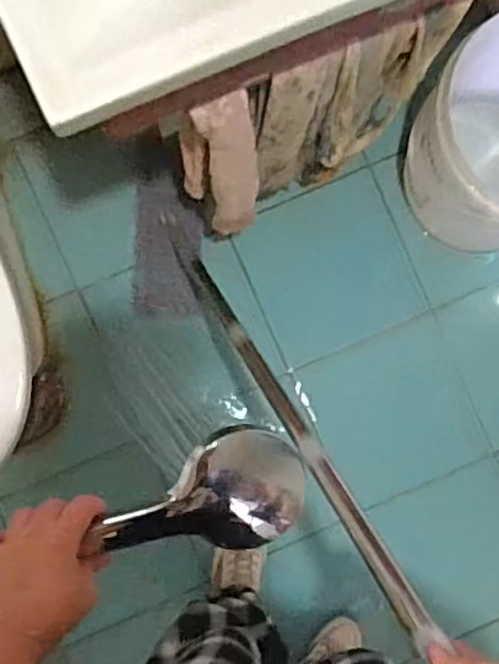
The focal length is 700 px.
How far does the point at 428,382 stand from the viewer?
1.325 meters

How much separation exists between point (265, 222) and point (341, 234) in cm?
14.4

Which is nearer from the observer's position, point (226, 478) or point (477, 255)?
point (226, 478)

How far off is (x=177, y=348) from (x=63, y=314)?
213 millimetres

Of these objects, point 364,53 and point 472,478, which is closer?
point 364,53

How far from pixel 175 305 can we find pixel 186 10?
76.9 centimetres

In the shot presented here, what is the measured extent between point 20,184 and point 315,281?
0.573m

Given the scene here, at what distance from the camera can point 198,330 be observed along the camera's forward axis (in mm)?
1312

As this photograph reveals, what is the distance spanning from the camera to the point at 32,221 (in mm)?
1330

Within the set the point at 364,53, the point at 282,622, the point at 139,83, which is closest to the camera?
the point at 139,83

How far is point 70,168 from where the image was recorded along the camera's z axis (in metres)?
1.310

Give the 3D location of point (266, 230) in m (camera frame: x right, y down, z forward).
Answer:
(0.032, -0.181, 1.307)

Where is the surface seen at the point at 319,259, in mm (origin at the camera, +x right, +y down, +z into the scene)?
(131, -133, 1327)

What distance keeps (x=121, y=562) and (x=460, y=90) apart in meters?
1.056

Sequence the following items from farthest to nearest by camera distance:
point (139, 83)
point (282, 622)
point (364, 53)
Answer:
point (282, 622) > point (364, 53) > point (139, 83)

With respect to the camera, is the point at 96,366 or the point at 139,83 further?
the point at 96,366

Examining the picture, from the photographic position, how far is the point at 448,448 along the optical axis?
1.313 meters

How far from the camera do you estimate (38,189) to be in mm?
1326

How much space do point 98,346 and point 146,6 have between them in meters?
0.804

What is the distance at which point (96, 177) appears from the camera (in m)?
1.311

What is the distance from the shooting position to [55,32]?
21.66 inches

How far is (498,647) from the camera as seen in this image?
1281mm

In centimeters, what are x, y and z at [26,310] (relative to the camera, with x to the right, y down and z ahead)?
(-39.0, -3.5, 124.3)
